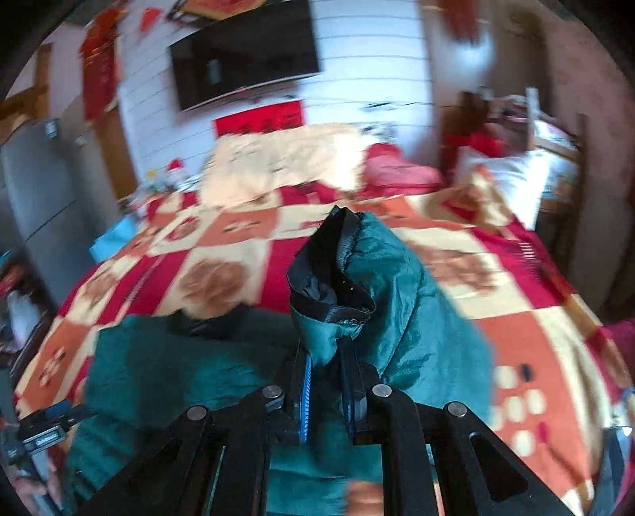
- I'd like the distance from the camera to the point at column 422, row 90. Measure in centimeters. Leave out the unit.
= 82.5
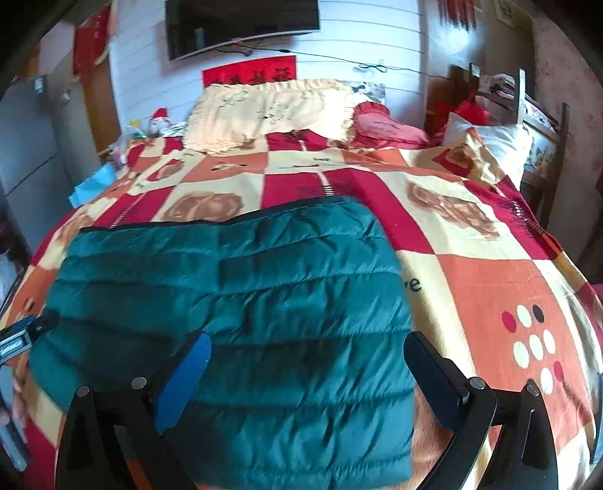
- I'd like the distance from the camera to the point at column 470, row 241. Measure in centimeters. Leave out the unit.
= 33.1
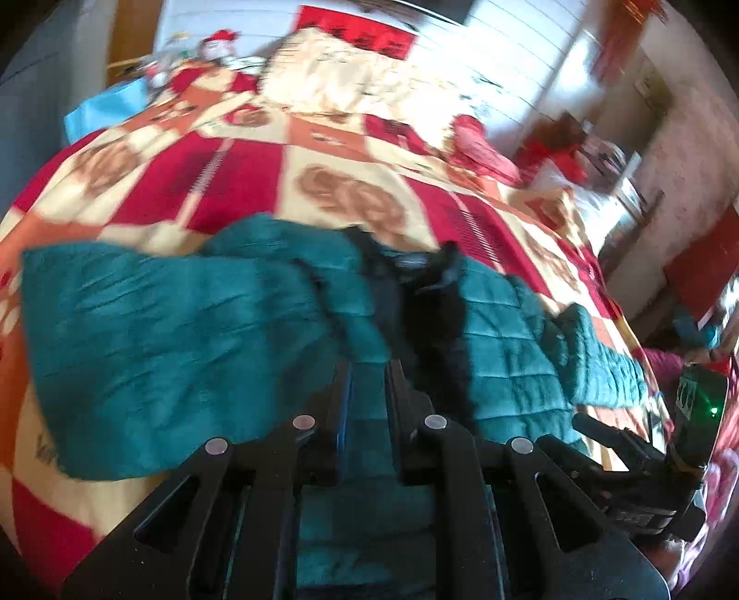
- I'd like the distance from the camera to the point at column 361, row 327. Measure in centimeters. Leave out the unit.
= 26.7
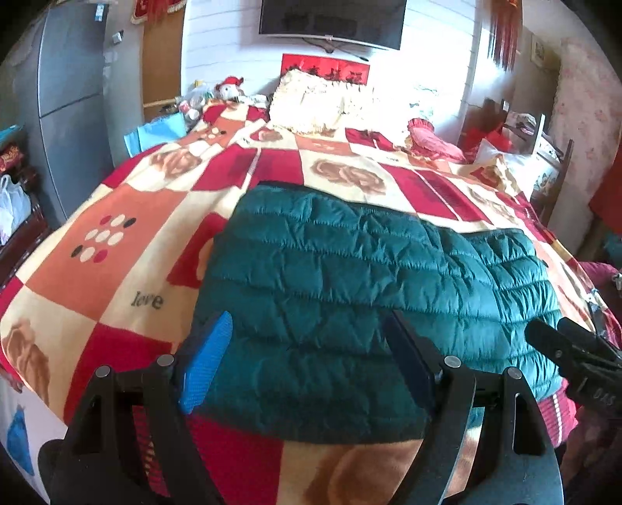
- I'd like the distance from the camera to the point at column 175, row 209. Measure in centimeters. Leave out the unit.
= 41.8
